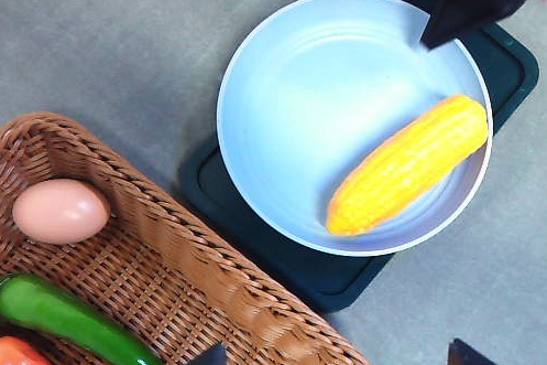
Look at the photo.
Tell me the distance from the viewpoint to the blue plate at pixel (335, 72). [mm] 404 millimeters
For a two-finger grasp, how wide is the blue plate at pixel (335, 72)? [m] 0.205 meters
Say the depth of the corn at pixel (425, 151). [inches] 13.7 inches
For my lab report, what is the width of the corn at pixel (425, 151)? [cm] 4.6 centimeters
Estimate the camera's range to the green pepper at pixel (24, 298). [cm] 32.1 centimeters
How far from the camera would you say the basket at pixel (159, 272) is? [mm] 359 millimeters
